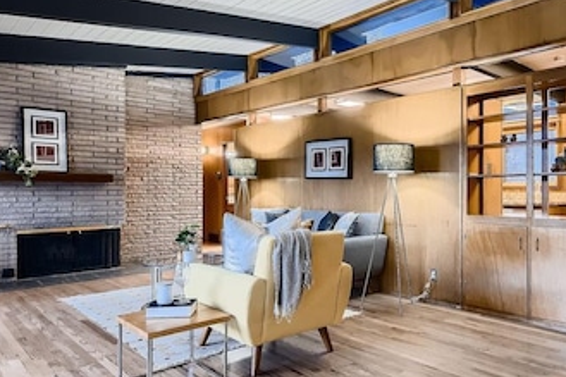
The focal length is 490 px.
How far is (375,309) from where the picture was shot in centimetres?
495

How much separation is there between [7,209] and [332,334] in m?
5.02

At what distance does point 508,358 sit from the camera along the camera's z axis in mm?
3317

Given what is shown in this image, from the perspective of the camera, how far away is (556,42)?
3470mm

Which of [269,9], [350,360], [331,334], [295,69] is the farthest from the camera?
[295,69]

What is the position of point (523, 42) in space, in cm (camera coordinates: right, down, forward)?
(192, -116, 368)

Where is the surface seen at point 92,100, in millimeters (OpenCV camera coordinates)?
(-2703, -1271, 7649)

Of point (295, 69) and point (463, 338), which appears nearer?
point (463, 338)

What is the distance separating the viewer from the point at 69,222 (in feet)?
24.4

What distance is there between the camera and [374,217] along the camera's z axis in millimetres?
5808

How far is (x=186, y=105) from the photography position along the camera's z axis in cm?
876

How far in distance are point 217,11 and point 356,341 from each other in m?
3.52

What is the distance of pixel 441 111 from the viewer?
5133 mm

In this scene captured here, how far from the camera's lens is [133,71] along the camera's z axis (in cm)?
825

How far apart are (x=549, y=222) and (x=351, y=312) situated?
2.05 m

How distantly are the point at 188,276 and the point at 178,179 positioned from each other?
16.5 ft

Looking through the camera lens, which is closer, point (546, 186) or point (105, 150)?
point (546, 186)

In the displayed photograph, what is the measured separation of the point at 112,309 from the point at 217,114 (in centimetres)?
397

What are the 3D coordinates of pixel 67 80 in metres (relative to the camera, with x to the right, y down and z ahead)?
(-2.96, -1.52, 7.47)

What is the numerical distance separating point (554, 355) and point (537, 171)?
5.96 ft

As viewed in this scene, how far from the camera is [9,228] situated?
273 inches

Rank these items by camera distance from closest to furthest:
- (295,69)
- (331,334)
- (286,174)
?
(331,334) < (295,69) < (286,174)

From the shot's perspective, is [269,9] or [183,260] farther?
[269,9]
